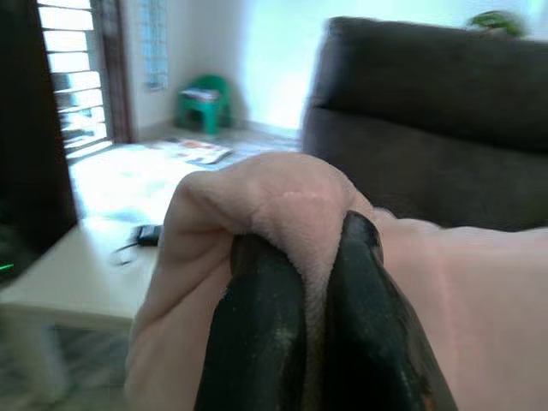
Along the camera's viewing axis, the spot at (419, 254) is 4 inches out.
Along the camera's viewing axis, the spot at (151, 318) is 5 inches out.
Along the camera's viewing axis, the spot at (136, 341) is 5 inches out.
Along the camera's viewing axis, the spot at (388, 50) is 29 inches out.
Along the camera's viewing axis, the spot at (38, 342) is 30 inches out.
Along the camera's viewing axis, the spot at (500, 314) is 4 inches out.
